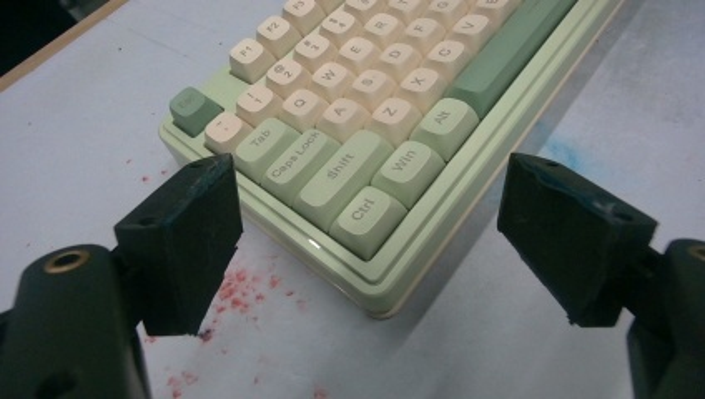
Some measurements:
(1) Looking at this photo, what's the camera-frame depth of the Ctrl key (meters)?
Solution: About 0.119 meters.
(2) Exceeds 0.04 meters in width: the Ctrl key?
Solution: no
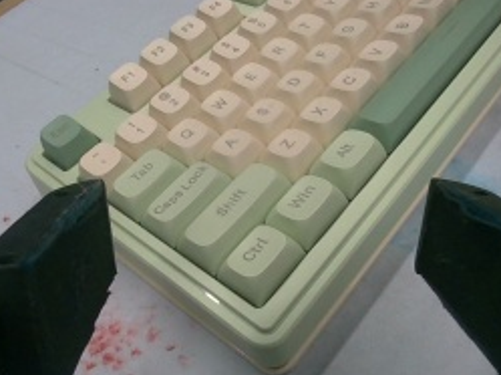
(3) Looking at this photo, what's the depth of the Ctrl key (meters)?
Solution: About 0.129 meters.
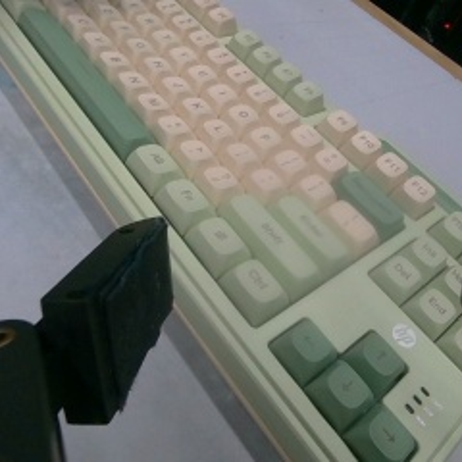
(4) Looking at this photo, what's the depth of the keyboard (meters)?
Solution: About 0.185 meters.
